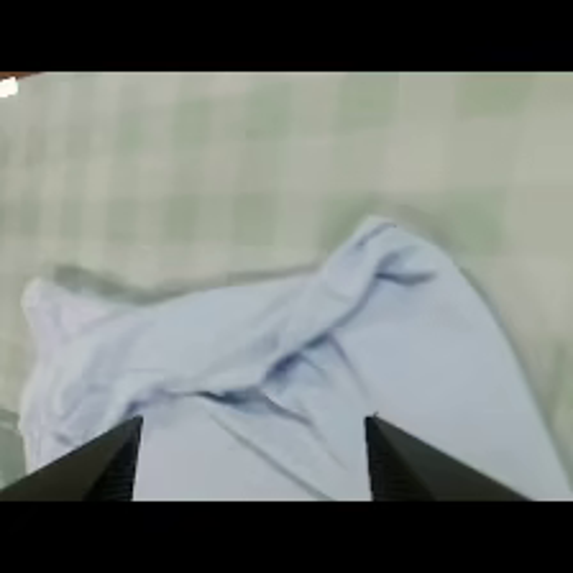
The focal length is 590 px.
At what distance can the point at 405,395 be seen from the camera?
0.34 metres

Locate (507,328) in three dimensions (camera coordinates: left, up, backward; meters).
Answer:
(-0.136, -0.005, -0.307)

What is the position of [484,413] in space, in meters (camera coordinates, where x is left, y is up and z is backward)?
(-0.125, -0.050, -0.311)

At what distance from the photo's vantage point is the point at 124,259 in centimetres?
49.6

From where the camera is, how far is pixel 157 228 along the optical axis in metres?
0.47

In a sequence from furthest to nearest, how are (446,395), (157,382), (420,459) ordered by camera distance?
1. (157,382)
2. (446,395)
3. (420,459)

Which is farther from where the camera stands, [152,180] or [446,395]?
[152,180]

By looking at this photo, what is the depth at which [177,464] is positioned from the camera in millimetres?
453

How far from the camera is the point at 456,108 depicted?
1.049 feet

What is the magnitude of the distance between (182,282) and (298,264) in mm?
107

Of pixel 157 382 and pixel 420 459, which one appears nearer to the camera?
pixel 420 459

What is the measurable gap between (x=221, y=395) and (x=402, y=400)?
0.14 meters

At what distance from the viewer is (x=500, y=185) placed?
1.002 ft

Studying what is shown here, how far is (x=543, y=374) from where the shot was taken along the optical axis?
0.30 metres

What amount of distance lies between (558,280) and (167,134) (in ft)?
1.00

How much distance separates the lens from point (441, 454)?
16.1 cm

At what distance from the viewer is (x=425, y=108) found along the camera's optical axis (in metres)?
0.33

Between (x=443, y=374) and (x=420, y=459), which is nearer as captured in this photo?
(x=420, y=459)

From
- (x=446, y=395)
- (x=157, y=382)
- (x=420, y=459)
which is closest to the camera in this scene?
(x=420, y=459)

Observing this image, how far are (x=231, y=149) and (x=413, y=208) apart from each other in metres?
0.15

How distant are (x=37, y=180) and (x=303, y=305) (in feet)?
1.15

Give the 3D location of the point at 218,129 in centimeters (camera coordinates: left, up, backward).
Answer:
(2.2, 13.8, -42.8)

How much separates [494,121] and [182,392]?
0.28 meters
